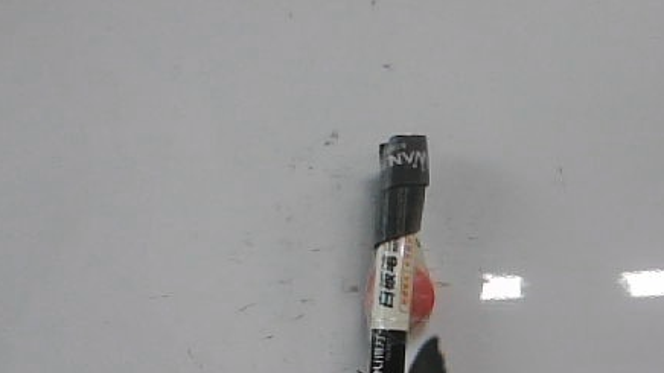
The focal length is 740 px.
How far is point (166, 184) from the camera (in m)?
0.33
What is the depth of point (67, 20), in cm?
34.3
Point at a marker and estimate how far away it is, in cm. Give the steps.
Pixel: (402, 157)
Opposite edges: (373, 277), (413, 279)
Size in pixels = √((413 - 373)² + (279 - 277)²) = 40 px
Actual size ≈ 1.6 cm
Distance from the camera = focal length × actual size / size in pixels = 740 × 1.6 / 40 = 29.6 cm
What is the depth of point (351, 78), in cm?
33.6
